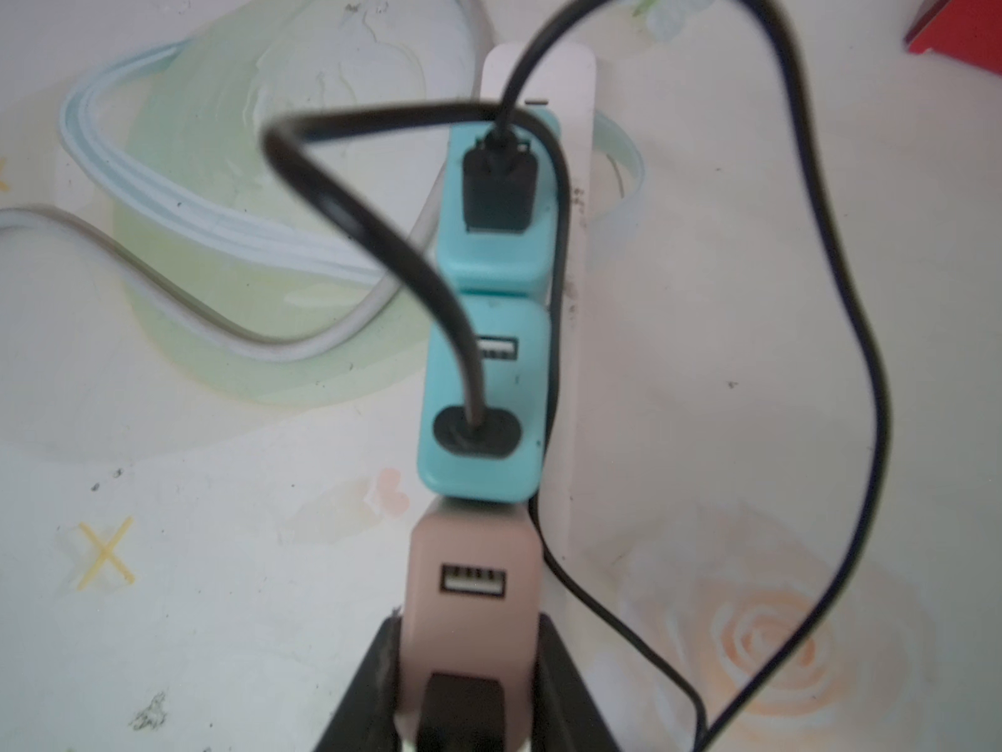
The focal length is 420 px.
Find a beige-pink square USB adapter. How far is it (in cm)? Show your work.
Pixel: (468, 573)
Edges: (402, 618), (538, 628)
Size in the image = sqrt((538 - 402)^2 + (628 - 618)^2) = 136 px
Actual size ≈ 2.6 cm
Depth = focal length * actual size / size in the image = 420 * 2.6 / 136 = 8.0 cm
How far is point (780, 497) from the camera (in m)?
0.141
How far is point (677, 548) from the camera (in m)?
0.143
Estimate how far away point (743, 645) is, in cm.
13.6
